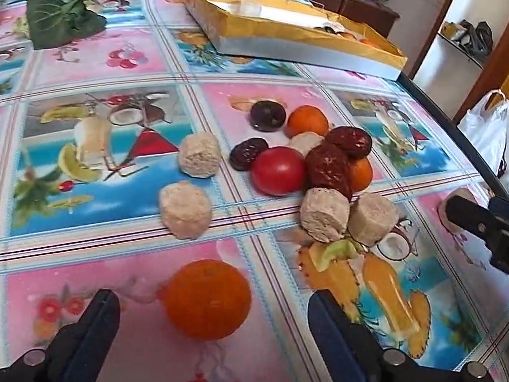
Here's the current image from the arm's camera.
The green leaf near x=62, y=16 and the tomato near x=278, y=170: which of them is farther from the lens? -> The green leaf.
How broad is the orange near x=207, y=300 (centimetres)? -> 3.5 cm.
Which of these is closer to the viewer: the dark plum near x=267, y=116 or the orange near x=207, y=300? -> The orange.
